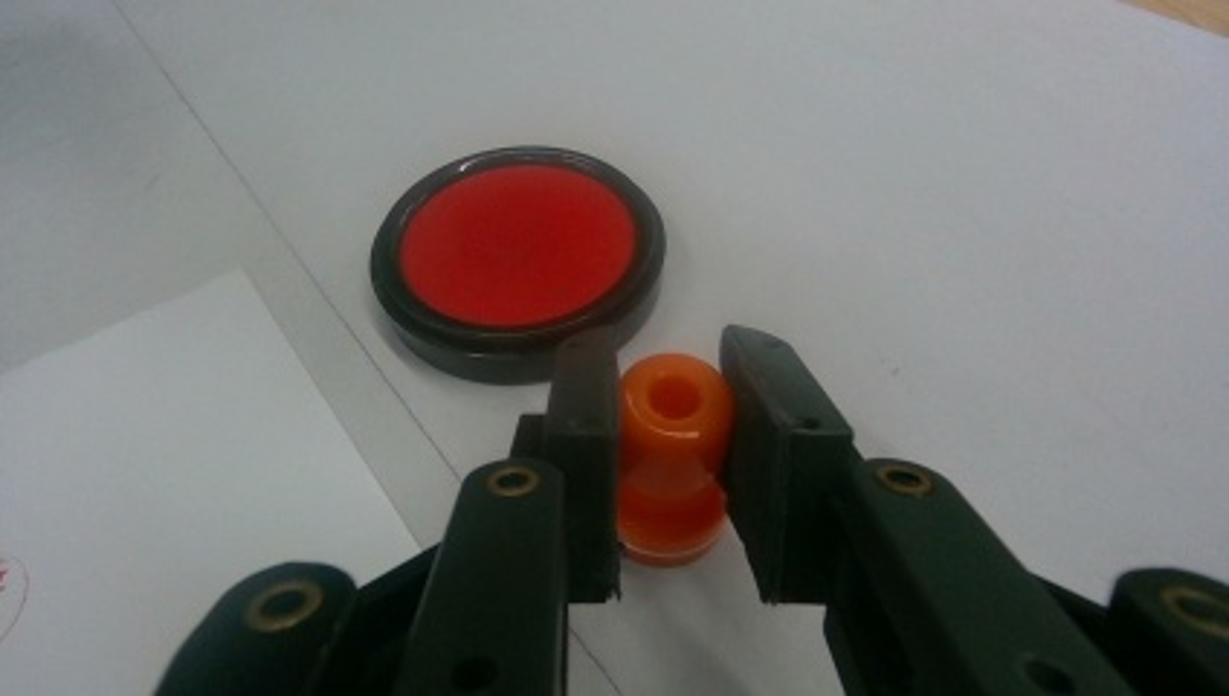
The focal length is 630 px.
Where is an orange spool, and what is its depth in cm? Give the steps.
Position in the image: (676, 392)
Edge pixels: (672, 564), (678, 356)
Size in pixels = √((678 − 672)² + (564 − 356)²) = 208 px
True size ≈ 3.3 cm
Distance = focal length × true size ÷ size in pixels = 630 × 3.3 ÷ 208 = 10.0 cm
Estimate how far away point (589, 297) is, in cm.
13.7
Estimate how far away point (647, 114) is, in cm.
20.0
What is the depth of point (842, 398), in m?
0.133
